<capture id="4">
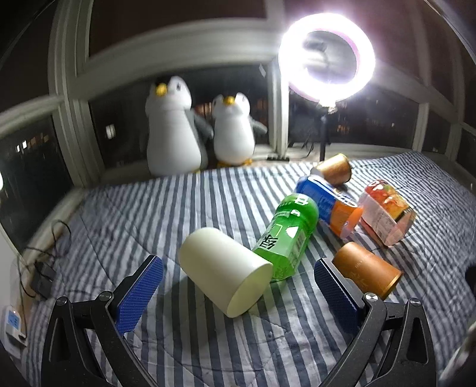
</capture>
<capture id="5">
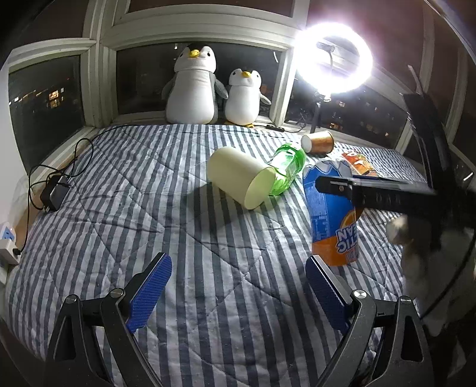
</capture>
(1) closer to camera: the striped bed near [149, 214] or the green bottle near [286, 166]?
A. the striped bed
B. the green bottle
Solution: A
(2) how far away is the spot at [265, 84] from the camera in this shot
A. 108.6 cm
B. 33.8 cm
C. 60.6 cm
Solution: C
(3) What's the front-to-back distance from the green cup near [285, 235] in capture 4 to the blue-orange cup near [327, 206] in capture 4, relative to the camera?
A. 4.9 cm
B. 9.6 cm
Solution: A
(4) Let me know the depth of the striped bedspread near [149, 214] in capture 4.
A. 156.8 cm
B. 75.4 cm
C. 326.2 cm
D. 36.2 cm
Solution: D
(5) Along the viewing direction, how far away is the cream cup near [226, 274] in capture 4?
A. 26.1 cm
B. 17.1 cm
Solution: B
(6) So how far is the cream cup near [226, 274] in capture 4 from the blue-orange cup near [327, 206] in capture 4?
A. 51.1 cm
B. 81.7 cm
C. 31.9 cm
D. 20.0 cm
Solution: D
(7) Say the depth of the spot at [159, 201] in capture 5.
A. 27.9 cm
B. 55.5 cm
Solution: A
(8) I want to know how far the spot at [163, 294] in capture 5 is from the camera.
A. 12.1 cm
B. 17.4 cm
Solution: B
